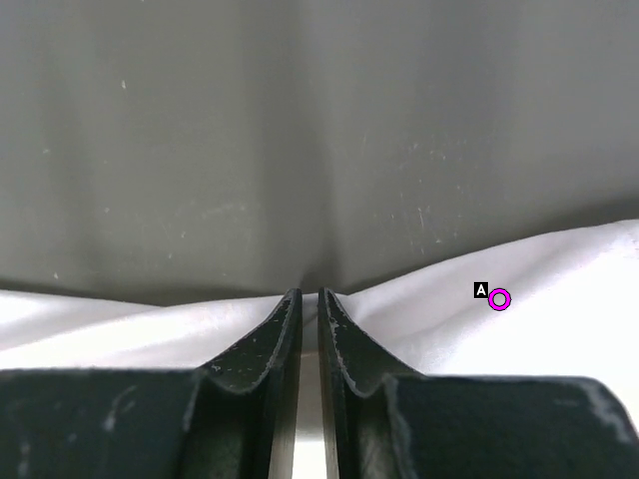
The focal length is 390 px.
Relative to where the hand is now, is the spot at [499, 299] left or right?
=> Right
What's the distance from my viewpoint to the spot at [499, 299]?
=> 14.4 centimetres
